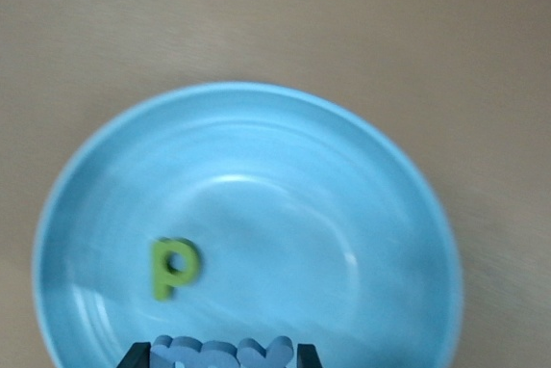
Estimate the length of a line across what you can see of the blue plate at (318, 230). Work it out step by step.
Actual span ≈ 18.8 cm
Opposite edges: (39, 225), (456, 256)
Span in the image = √((456 − 39)² + (256 − 225)²) = 418 px
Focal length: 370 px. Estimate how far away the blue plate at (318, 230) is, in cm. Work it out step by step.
Distance from the camera = focal length × actual span / span in the image = 370 × 18.8 / 418 = 16.6 cm
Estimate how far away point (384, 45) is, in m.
0.168
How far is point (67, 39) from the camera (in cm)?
18.2
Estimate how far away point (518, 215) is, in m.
0.178
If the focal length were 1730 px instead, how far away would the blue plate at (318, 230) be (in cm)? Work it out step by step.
Distance from the camera = focal length × actual span / span in the image = 1730 × 18.8 / 418 = 77.8 cm
